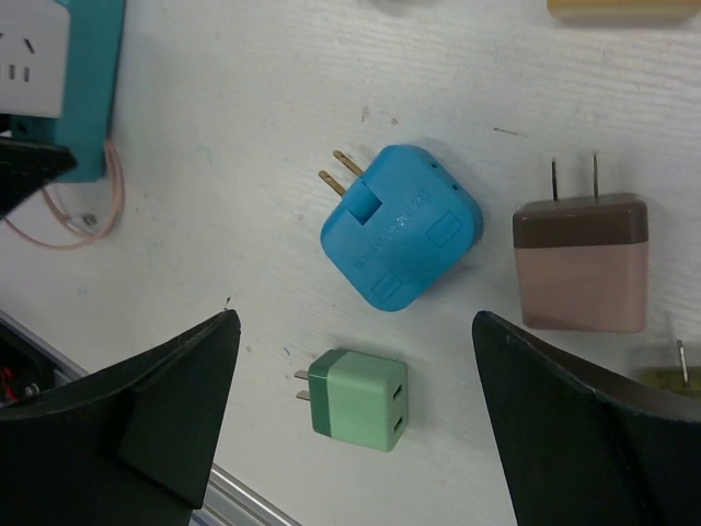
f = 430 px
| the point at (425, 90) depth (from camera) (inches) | 7 |
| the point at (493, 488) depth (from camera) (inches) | 8 |
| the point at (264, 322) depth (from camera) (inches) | 10 |
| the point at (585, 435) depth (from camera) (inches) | 3 |
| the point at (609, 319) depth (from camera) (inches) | 6 |
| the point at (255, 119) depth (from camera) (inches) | 9 |
